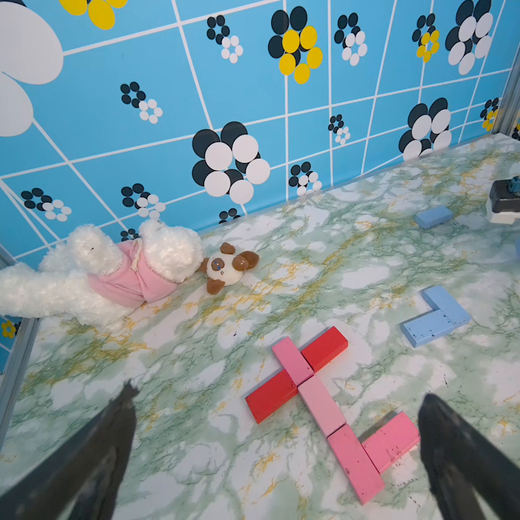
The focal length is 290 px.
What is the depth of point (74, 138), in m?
0.488
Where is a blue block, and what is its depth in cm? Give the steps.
Pixel: (435, 215)
Edges: (416, 223), (449, 210)
Size in the image = √((449 − 416)² + (223 − 210)²) = 35 px
Physical size ≈ 6.7 cm
Depth = focal length × physical size ÷ size in the image = 290 × 6.7 ÷ 35 = 55.5 cm
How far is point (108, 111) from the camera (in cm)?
48.4
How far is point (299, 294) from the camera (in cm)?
48.6
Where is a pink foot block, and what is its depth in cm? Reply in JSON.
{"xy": [394, 439], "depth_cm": 31.6}
